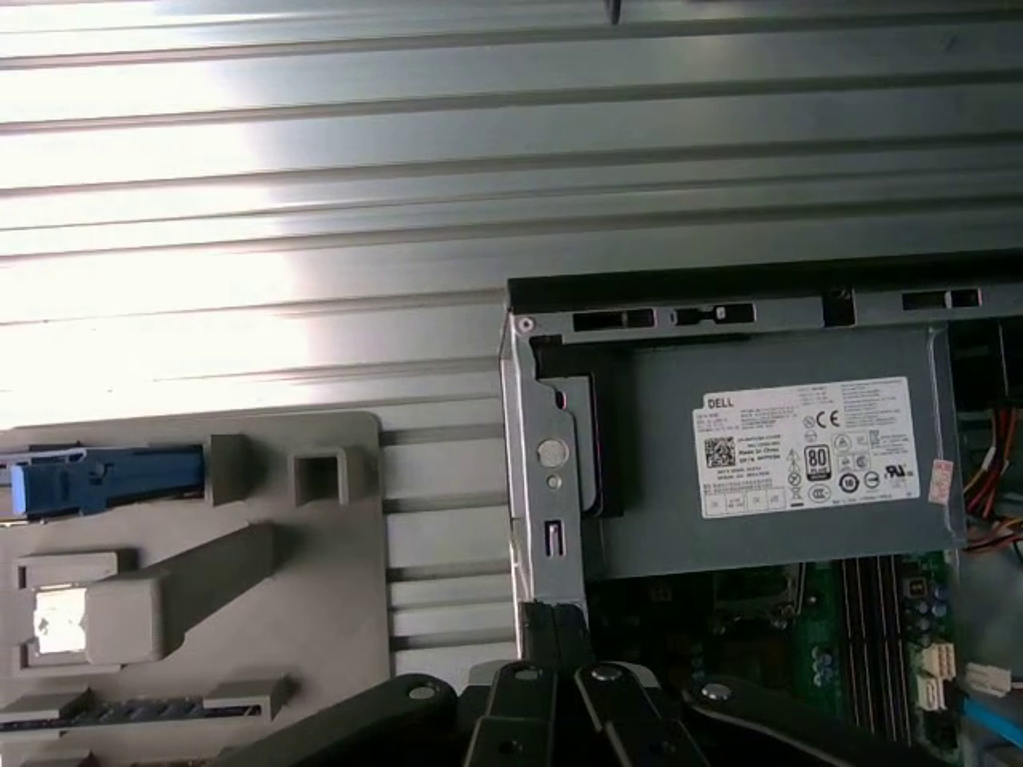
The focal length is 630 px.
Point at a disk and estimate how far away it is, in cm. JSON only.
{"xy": [106, 480], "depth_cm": 24.4}
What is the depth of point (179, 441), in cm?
36.3
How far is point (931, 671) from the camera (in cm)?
35.0
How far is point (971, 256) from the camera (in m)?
0.21
